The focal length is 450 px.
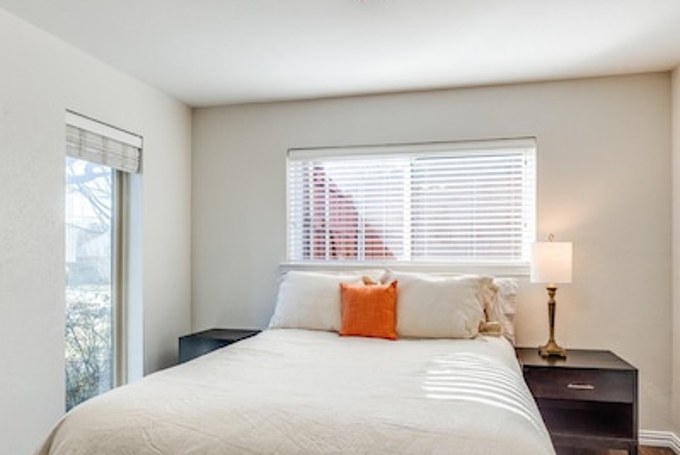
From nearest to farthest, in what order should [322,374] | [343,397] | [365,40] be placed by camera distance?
1. [343,397]
2. [322,374]
3. [365,40]

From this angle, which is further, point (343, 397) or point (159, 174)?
point (159, 174)

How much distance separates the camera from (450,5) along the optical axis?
224 centimetres

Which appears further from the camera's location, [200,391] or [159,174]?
[159,174]

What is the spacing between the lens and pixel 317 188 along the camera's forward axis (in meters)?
3.65

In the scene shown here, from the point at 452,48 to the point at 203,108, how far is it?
7.10 feet

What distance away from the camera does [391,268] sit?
337 cm

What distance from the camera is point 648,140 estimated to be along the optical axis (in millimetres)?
2887

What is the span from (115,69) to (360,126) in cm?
166

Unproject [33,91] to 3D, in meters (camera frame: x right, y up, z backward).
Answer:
(-1.61, 0.71, -2.63)

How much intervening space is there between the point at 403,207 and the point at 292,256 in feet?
3.18

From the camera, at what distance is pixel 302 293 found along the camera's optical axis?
298 cm

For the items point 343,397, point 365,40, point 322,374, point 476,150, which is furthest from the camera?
point 476,150

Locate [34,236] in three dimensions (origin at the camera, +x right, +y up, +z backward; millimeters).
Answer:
(-1609, -58, -2586)

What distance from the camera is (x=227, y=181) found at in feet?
12.5

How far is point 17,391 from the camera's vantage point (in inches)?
96.4

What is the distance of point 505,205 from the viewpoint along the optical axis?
319cm

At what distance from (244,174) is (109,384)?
1812 millimetres

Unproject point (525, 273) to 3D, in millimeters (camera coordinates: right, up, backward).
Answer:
(1307, -327, -3060)

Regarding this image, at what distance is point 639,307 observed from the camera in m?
2.83

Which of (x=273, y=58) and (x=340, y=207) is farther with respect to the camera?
(x=340, y=207)

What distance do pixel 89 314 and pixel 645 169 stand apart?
12.4ft

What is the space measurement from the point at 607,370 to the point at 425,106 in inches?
84.1
